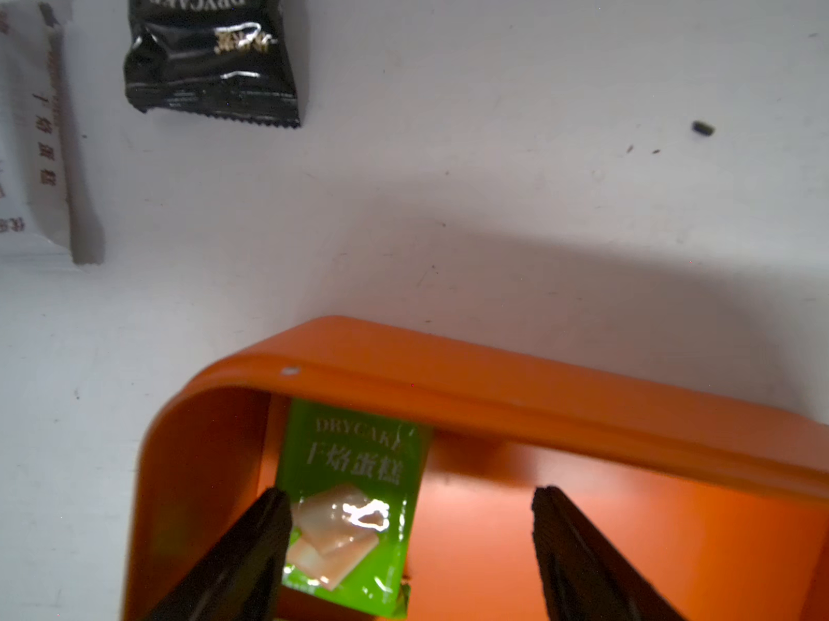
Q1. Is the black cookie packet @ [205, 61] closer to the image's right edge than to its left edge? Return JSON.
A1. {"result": "no"}

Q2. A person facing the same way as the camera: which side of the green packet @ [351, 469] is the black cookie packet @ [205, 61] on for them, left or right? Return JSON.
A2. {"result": "left"}

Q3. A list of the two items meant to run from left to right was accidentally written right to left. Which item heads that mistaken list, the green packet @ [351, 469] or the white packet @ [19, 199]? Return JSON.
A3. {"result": "the green packet"}

